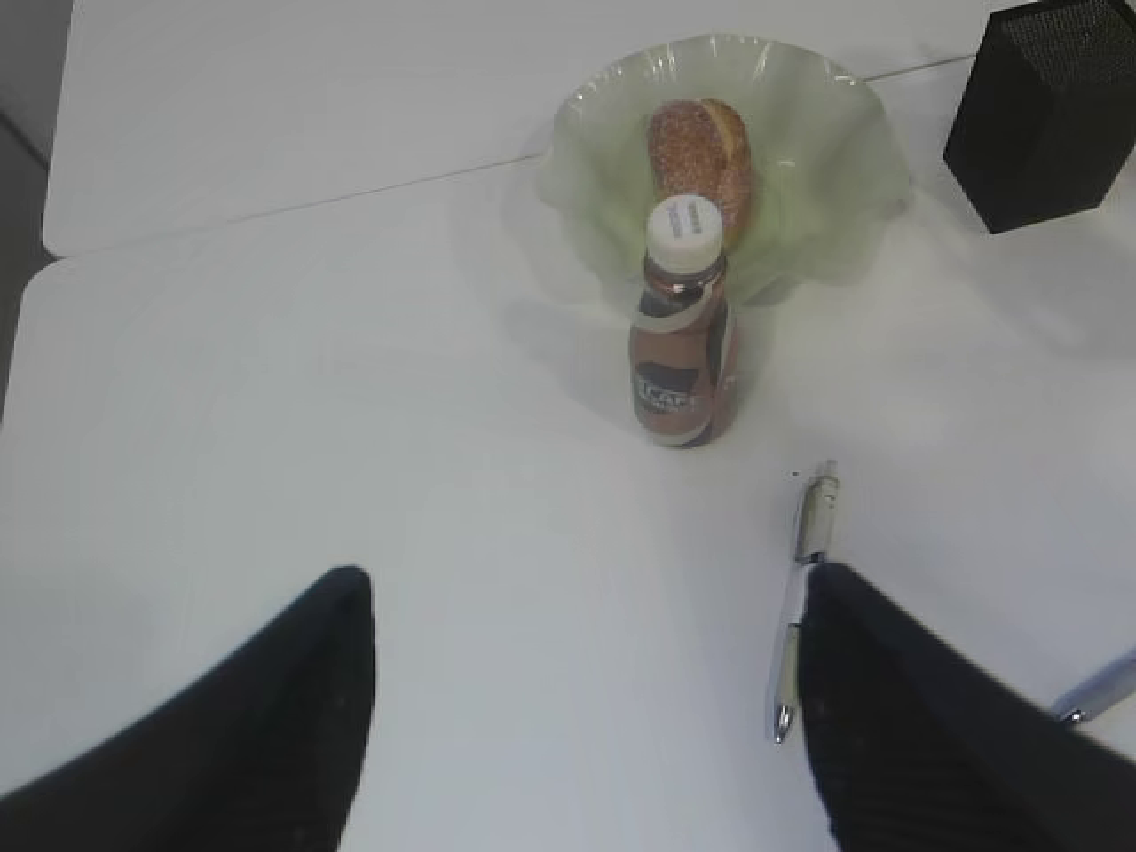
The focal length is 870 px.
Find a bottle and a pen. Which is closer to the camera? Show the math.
Bottle: at (684, 341), depth: about 40.5 cm
Pen: at (819, 501), depth: about 45.8 cm
Comparison: 40.5 < 45.8
Answer: bottle
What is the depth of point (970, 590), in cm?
43.5
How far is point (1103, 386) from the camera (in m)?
0.482
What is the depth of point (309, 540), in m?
0.488
